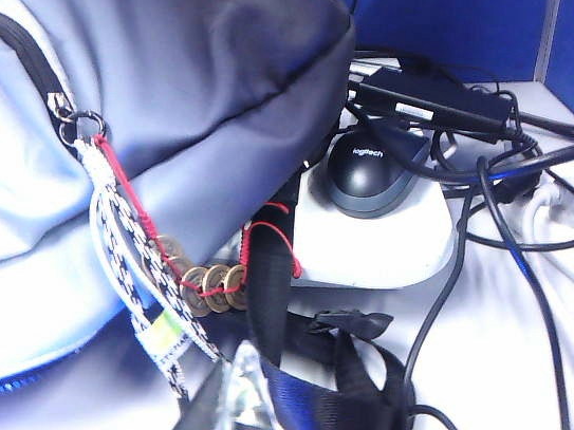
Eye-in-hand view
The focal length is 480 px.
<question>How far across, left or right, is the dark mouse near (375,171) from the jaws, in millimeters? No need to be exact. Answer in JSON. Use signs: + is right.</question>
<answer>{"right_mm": 71}</answer>
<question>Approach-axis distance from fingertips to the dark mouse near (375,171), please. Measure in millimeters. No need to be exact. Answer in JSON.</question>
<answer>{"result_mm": 213}</answer>
